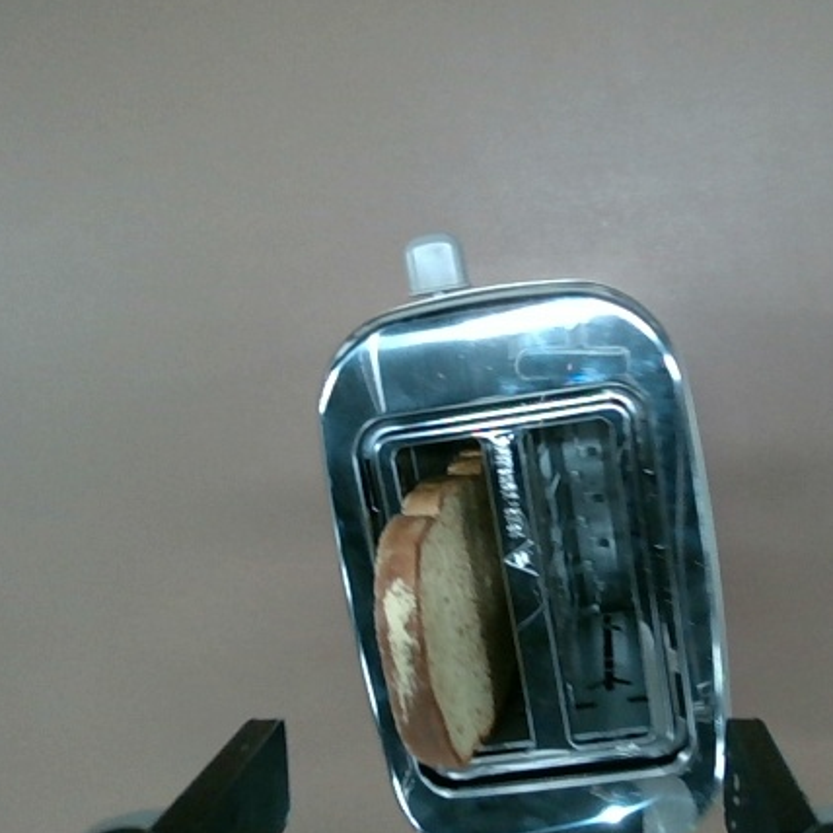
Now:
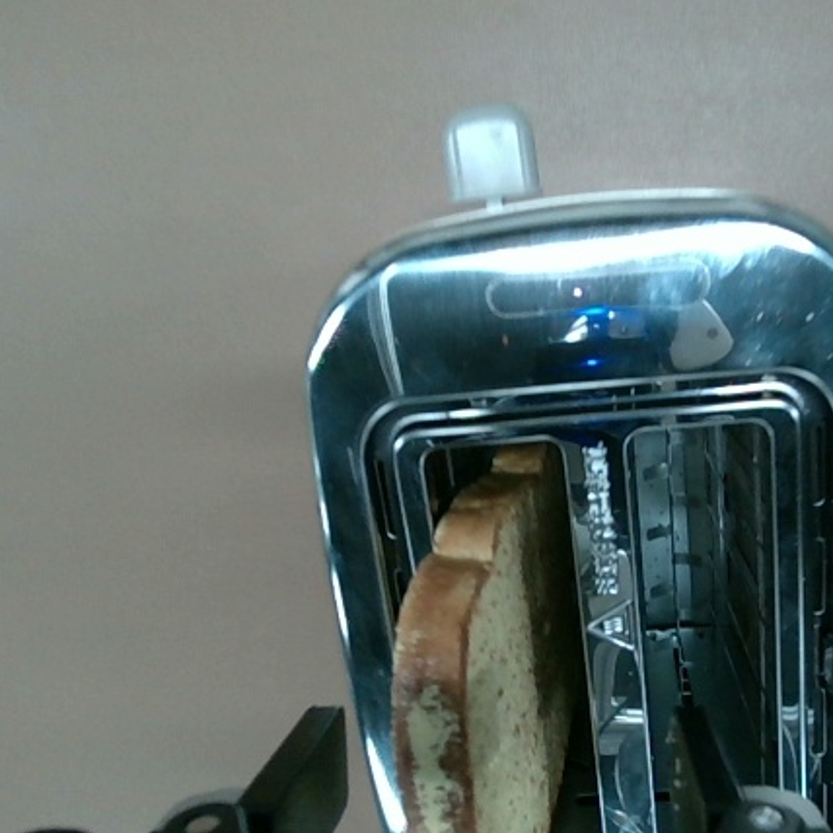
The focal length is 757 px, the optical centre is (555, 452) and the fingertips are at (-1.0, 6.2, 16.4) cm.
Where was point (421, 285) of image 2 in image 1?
[389, 345]
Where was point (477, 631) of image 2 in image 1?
[428, 552]
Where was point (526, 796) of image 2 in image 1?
[470, 681]
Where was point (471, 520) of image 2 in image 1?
[426, 493]
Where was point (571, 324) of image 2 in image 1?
[480, 364]
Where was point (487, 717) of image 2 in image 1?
[436, 608]
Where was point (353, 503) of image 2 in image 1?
[350, 486]
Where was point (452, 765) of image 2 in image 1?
[412, 628]
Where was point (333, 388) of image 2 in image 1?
[336, 412]
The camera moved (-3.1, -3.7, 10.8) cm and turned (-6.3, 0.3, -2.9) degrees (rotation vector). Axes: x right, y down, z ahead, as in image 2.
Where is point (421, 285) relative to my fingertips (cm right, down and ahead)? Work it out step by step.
Match in image 1: (389, 345)
Lens distortion: small
Without the rotation = (389, 345) rotated by (6.3, -0.3, 2.9) degrees = (389, 250)
Shift in y = 250 - 285 = -35 px
Pixels from centre = 250 - 452 = -202 px
Depth = (focal length * move down - pixels from centre * move ahead) / shift = (757 * (-3.7) - (-202) * 10.8) / (-35) = (-2800.9 - (-2181.6)) / (-35) = -619.3 / (-35) = 17.7 cm
Right of the camera = (x - centre x) * depth / focal length = (421 - 555) * 17.7 / 757 = -3.1 cm
Down from the camera = (y - centre y) * depth / focal length = (285 - 452) * 17.7 / 757 = -3.9 cm
From the fingertips = (right, down, depth) - fingertips = (-3.1, -3.9, 17.7) - (-1.0, 6.2, 16.4) = (-2.1, -10.1, 1.3) cm
Would the fingertips close on that exact spot? no
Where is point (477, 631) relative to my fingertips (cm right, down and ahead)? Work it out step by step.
Match in image 1: (428, 552)
Lens distortion: small
Without the rotation = (428, 552) rotated by (6.3, -0.3, 2.9) degrees = (422, 462)
Shift in y = 462 - 631 = -169 px
Pixels from centre = 462 - 452 = 10 px
Depth = (focal length * move down - pixels from centre * move ahead) / shift = (757 * (-3.7) - 10 * 10.8) / (-169) = (-2800.9 - 108) / (-169) = -2908.9 / (-169) = 17.2 cm
Right of the camera = (x - centre x) * depth / focal length = (477 - 555) * 17.2 / 757 = -1.8 cm
Down from the camera = (y - centre y) * depth / focal length = (631 - 452) * 17.2 / 757 = 4.1 cm
From the fingertips = (right, down, depth) - fingertips = (-1.8, 4.1, 17.2) - (-1.0, 6.2, 16.4) = (-0.8, -2.1, 0.8) cm
Would the fingertips close on that exact spot? no
